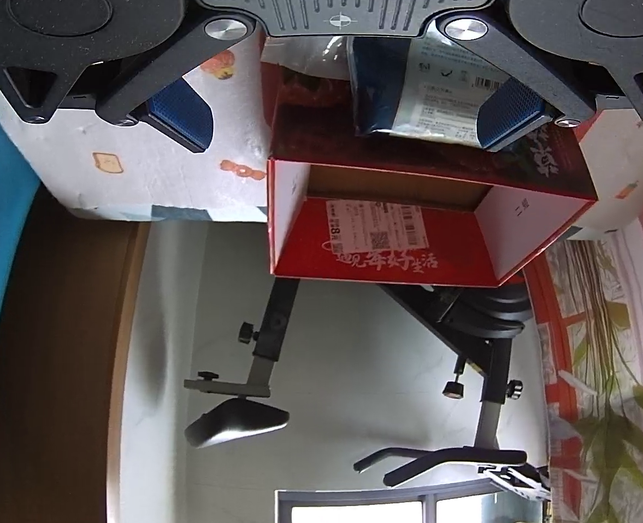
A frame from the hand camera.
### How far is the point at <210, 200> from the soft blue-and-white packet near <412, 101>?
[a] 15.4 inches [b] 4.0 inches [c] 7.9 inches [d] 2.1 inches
[a] 15.4 inches

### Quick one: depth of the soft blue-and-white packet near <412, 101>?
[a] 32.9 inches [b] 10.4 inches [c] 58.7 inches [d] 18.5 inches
[b] 10.4 inches

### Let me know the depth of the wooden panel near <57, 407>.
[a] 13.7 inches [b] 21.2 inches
[b] 21.2 inches

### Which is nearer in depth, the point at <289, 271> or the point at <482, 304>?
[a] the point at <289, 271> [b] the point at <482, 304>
[a] the point at <289, 271>

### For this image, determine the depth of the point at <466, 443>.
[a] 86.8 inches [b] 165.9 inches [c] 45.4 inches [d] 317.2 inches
[c] 45.4 inches

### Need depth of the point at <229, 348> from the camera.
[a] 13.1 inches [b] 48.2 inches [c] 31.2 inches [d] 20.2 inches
[b] 48.2 inches

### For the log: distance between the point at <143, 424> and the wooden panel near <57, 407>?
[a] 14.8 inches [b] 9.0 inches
[b] 9.0 inches

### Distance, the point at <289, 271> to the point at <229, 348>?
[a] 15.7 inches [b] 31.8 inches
[b] 31.8 inches

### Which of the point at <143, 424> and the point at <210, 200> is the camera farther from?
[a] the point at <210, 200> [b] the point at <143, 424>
[b] the point at <143, 424>

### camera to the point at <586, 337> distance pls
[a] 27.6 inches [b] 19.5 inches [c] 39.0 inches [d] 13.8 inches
[a] 27.6 inches

